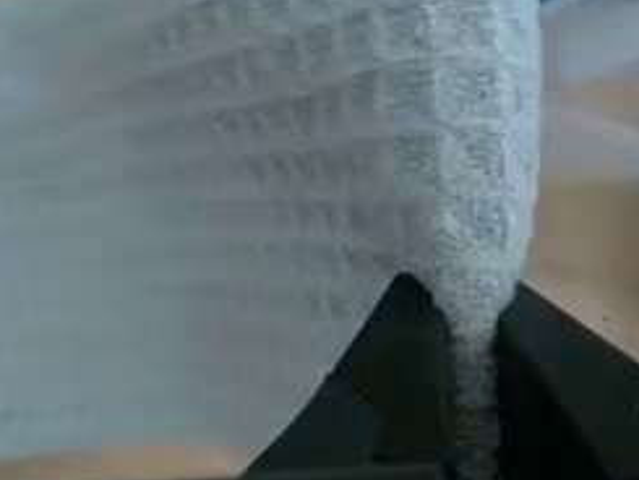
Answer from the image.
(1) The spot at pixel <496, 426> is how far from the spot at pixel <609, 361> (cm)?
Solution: 1.9 cm
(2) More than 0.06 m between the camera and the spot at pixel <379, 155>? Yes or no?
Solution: Yes
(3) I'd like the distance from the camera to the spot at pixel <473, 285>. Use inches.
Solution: 3.7 in
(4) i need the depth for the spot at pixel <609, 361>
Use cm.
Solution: 7.8 cm
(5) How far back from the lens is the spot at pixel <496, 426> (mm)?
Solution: 93 mm
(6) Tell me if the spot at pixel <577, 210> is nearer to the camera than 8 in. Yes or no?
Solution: No
